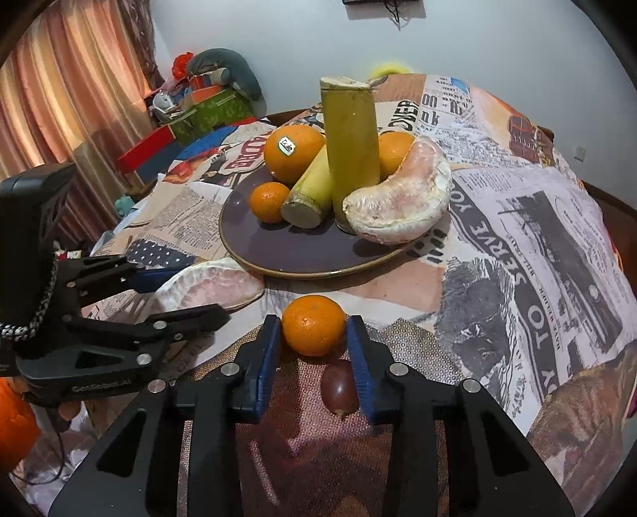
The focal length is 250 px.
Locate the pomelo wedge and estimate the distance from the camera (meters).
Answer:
(210, 288), 0.161 meters

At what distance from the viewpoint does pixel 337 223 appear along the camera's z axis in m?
0.192

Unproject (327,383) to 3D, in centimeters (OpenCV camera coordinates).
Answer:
(0.8, 5.6, 10.5)

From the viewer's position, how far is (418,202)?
142 millimetres

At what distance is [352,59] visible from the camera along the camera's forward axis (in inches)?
39.79

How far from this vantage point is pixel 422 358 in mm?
113

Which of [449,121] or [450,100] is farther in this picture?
[450,100]

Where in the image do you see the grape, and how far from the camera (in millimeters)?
(339,385), 102 millimeters

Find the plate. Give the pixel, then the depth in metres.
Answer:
[278, 247], 0.191 metres

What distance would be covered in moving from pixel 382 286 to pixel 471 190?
0.443 feet

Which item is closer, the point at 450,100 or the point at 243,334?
the point at 243,334

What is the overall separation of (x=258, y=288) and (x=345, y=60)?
147.7 centimetres

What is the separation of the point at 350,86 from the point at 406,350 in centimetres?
15.3

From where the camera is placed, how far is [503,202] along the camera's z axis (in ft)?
0.552

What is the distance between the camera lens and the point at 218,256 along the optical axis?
20.4cm

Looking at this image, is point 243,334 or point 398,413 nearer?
point 398,413

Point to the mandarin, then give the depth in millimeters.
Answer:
[314, 324], 113 millimeters

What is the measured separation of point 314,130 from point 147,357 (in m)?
0.235

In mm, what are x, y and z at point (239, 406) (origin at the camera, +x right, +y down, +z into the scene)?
(-21, 42, 63)

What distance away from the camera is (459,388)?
0.063 m

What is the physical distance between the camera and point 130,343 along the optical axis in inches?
3.91
